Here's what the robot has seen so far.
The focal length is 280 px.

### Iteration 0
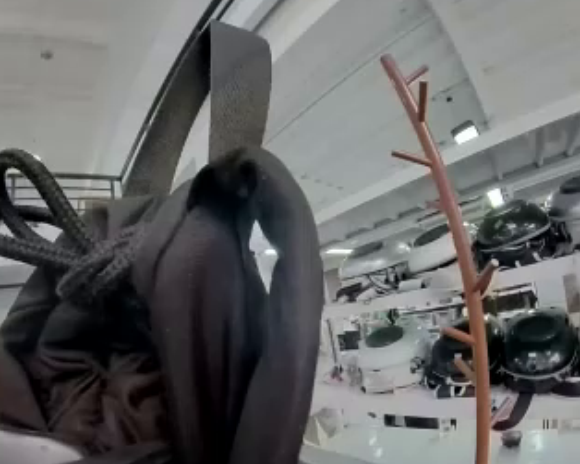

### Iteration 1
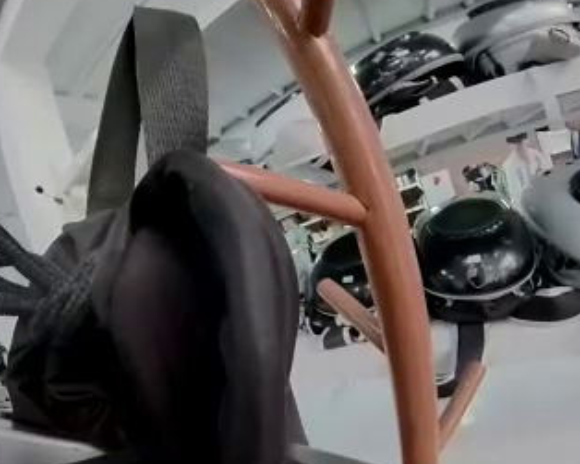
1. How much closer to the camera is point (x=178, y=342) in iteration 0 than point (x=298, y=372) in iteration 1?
60.9 cm
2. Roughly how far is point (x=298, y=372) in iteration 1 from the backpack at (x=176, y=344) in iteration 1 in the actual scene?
70.0 cm
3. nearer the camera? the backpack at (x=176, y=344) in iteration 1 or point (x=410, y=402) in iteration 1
the backpack at (x=176, y=344) in iteration 1
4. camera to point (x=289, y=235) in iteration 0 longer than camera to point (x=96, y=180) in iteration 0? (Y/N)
N
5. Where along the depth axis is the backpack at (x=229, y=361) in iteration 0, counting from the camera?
7.5 cm
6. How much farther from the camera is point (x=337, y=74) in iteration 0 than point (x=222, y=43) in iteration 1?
128.8 cm
